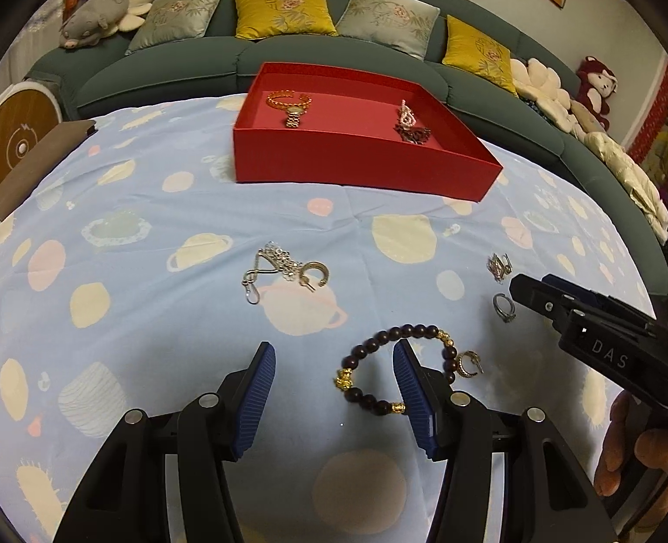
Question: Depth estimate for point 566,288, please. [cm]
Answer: roughly 14.3cm

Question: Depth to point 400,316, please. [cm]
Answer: roughly 16.1cm

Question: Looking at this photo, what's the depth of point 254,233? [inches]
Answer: roughly 7.0in

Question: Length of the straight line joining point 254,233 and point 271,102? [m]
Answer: roughly 0.224m

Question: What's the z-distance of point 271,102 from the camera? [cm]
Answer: roughly 29.3cm

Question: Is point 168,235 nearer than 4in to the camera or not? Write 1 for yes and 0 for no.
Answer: 0

